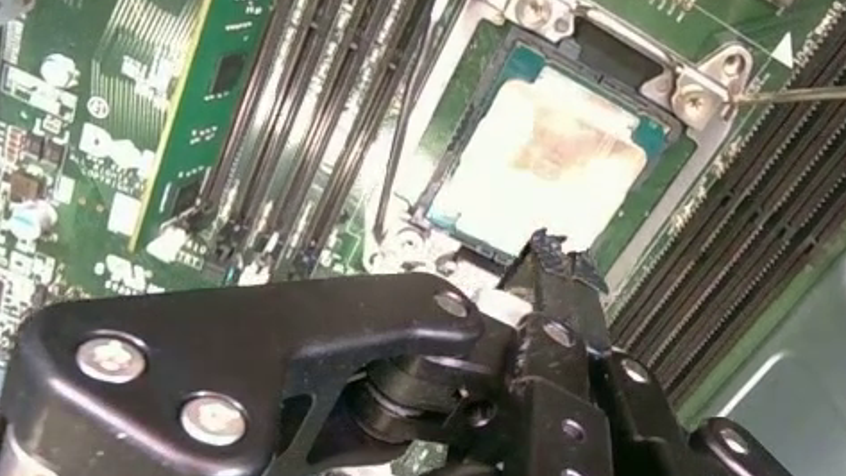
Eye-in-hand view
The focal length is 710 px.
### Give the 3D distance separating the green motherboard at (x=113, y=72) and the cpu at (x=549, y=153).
112 mm.

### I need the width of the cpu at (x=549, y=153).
43 mm.

